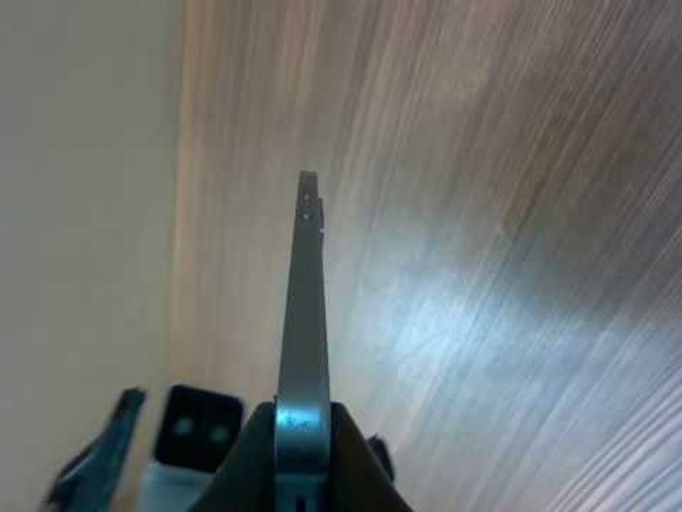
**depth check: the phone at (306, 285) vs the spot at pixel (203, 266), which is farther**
the spot at pixel (203, 266)

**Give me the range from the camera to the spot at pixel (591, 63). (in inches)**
11.2 inches

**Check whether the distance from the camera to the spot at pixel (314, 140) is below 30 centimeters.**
no

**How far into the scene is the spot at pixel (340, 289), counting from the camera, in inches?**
17.9 inches

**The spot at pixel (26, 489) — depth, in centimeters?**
60.3 centimeters

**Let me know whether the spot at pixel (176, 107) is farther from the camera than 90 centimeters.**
no

